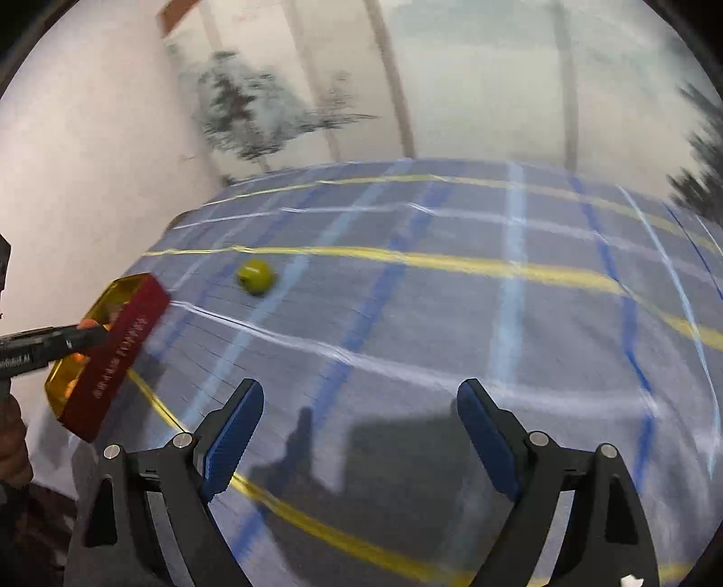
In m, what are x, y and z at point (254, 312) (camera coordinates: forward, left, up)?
(0.251, 0.101, -0.005)

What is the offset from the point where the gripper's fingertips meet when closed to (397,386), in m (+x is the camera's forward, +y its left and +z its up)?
(0.037, -0.022, -0.013)

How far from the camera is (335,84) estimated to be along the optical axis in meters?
0.791

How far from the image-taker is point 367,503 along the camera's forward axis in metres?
0.118

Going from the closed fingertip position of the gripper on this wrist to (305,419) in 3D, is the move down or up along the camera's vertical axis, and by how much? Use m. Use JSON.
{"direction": "down", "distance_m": 0.035}

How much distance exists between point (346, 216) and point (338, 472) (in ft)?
0.984

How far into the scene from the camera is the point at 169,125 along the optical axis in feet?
3.895

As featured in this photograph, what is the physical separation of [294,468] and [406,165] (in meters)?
0.485

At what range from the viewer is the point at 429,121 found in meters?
0.653

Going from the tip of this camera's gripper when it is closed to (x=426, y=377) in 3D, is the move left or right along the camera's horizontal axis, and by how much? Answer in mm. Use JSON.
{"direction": "right", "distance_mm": 40}

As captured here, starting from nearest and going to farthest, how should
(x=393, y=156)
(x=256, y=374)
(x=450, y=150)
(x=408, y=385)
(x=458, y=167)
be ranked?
(x=408, y=385)
(x=256, y=374)
(x=458, y=167)
(x=450, y=150)
(x=393, y=156)

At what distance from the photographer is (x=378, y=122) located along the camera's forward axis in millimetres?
778

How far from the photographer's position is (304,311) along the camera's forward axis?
9.25 inches

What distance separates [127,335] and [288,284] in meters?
0.214

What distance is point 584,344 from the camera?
0.141 metres

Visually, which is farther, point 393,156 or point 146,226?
point 146,226

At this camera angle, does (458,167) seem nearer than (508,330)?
No

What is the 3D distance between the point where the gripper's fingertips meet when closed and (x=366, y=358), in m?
0.057

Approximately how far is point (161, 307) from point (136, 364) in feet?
0.283

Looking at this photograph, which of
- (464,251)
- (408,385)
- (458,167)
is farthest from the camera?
(458,167)

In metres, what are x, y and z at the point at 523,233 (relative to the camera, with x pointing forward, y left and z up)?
(0.243, -0.167, 0.075)

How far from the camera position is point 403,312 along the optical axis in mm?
207

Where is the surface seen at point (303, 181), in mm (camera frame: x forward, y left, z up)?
(519, 115, 255)

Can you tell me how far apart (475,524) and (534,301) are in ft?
0.517

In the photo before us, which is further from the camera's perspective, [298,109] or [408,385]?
[298,109]

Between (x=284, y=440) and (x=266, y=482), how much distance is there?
0.030 metres

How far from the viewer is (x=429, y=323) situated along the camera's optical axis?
19.5cm
